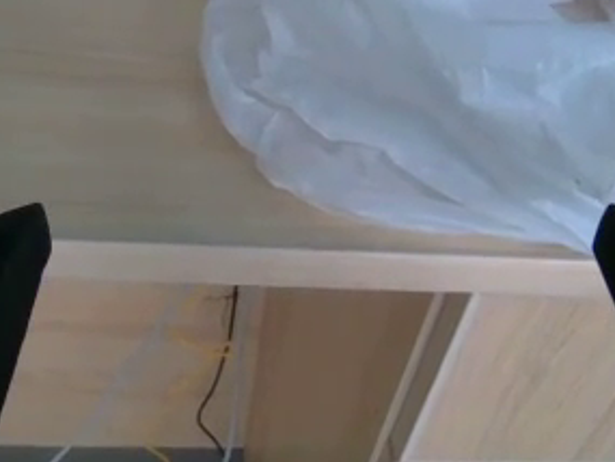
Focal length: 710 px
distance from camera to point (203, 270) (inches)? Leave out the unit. 10.8
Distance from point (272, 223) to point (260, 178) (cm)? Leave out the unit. 2.8
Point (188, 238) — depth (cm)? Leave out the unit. 27.2
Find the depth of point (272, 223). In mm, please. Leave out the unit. 282
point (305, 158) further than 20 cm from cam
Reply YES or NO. YES.
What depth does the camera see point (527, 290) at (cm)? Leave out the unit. 29.7
